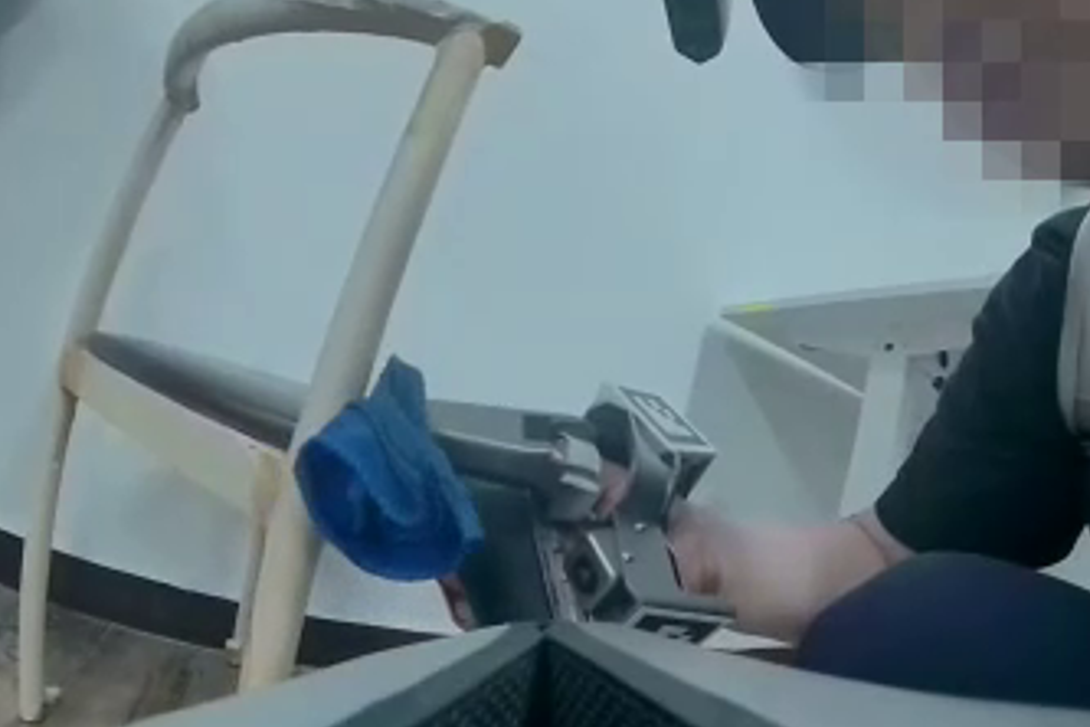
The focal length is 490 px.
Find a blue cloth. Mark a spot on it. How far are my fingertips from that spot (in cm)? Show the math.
Where the fingertips would meet: at (560, 618), depth ≈ 11.0 cm
Blue cloth: at (381, 492), depth ≈ 20.0 cm
Ahead = object depth - fingertip depth = 20.0 - 11.0 = 9.0 cm
Right of the fingertips ≈ -6.9 cm
Down from the fingertips ≈ -1.1 cm
Straight-line distance = √(ahead² + right² + down²) = √(9.0² + (-6.9)² + (-1.1)²) = 11.4 cm
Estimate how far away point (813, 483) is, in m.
1.06
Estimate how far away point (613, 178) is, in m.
0.85
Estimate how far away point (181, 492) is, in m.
0.61
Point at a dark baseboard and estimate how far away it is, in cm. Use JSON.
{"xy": [142, 604], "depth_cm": 58.3}
